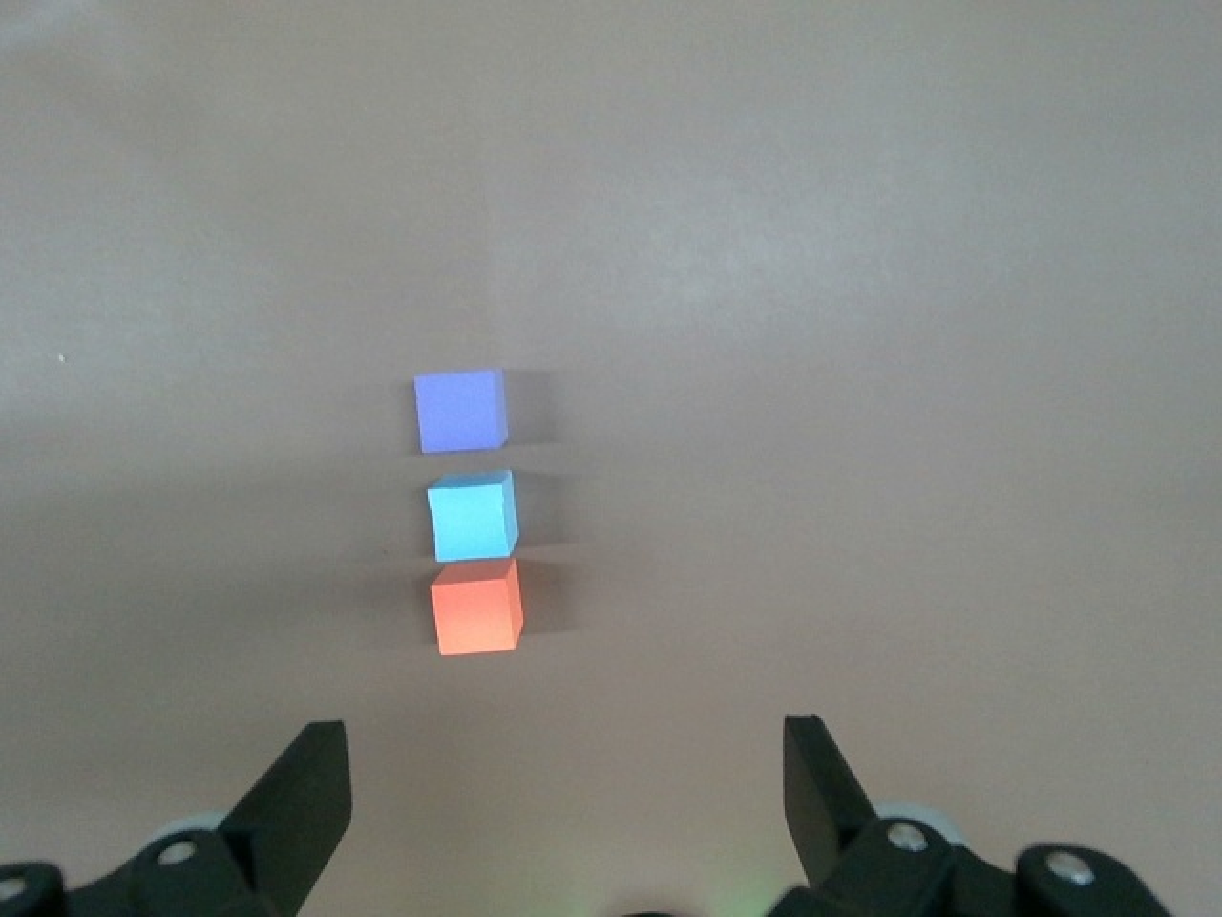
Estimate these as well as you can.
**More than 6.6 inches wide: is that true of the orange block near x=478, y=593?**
no

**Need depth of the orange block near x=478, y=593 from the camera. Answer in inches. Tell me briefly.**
The orange block near x=478, y=593 sits about 23.5 inches away.

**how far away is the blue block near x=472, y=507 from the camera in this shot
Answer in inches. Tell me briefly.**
The depth is 23.1 inches.

